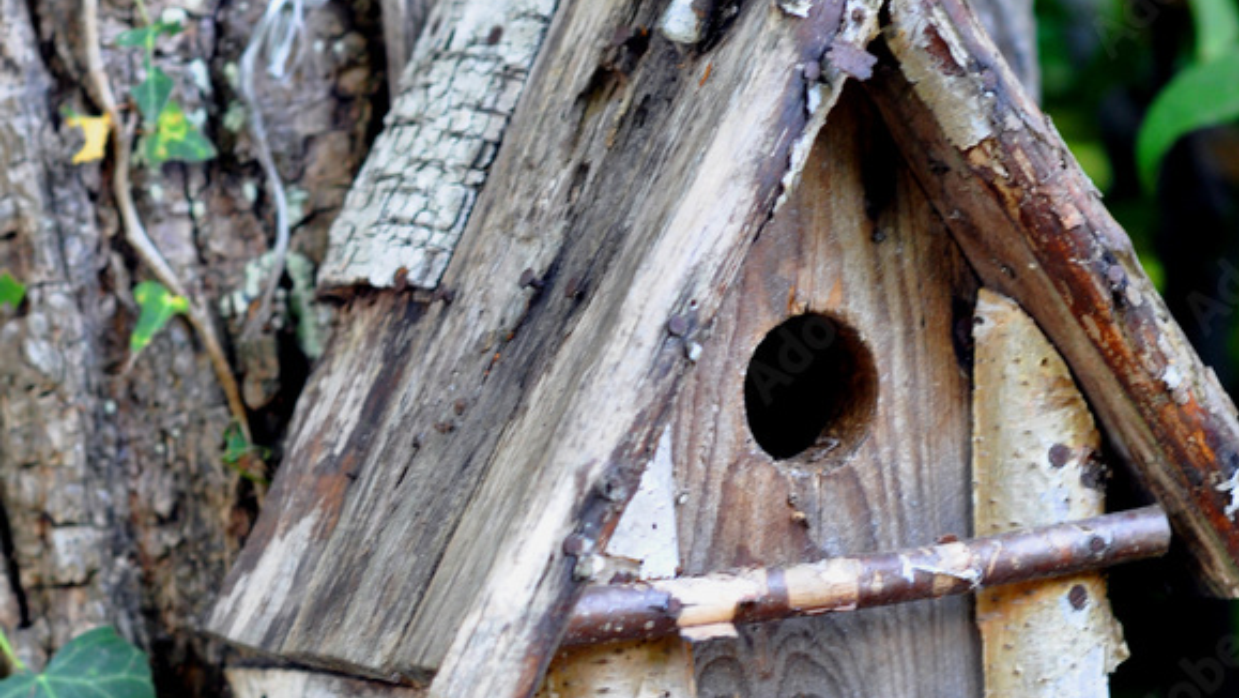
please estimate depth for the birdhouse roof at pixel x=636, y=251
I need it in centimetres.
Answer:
50.8 centimetres
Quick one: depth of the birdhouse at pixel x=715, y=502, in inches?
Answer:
20.9 inches
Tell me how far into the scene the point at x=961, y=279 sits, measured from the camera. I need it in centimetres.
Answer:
55.7 centimetres
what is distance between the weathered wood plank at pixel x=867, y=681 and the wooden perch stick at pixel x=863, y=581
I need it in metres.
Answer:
0.043 metres
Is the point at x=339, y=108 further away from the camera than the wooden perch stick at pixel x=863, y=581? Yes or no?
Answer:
Yes
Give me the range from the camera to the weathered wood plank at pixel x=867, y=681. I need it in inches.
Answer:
22.1 inches
